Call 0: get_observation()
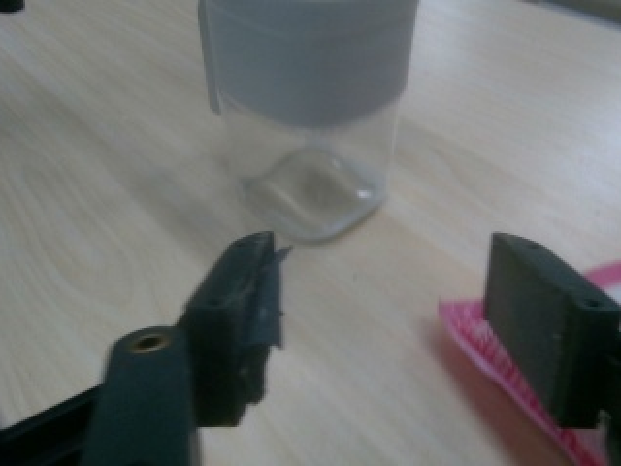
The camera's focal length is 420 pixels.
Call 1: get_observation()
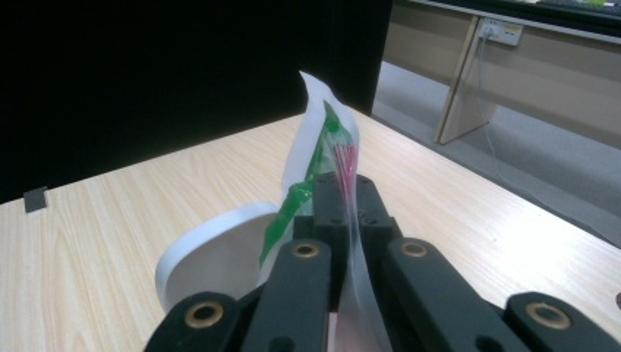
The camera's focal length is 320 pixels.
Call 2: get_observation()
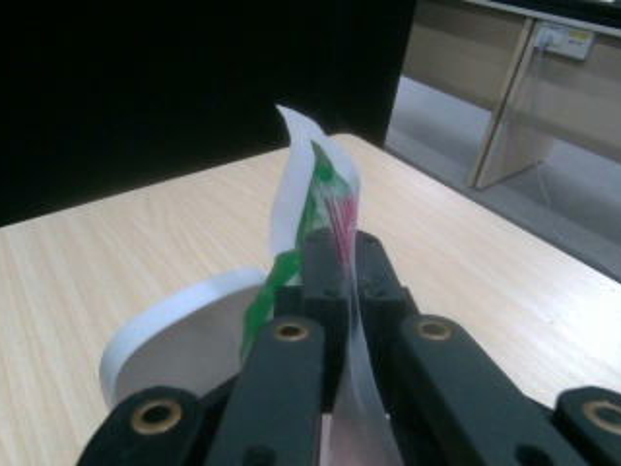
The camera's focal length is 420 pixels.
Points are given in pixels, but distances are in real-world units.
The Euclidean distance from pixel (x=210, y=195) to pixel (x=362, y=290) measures 0.443 meters.
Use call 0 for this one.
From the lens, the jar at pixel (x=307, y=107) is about 0.157 meters away.
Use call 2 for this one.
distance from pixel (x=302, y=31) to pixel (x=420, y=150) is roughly 1.155 meters
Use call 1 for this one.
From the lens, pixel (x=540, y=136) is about 1.963 meters away.
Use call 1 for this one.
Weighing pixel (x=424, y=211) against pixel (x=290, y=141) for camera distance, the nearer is pixel (x=424, y=211).
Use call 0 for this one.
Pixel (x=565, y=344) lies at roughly 0.067 meters from the camera.
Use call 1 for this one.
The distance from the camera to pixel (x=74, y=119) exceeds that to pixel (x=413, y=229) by 0.288 meters.
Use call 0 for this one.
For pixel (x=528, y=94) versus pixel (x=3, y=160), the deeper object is pixel (x=528, y=94).
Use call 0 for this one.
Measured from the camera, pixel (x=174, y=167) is 0.257 meters away.
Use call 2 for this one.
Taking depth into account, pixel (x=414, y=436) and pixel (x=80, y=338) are 0.335 meters apart.
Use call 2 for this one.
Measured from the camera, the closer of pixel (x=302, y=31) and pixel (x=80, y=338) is pixel (x=80, y=338).
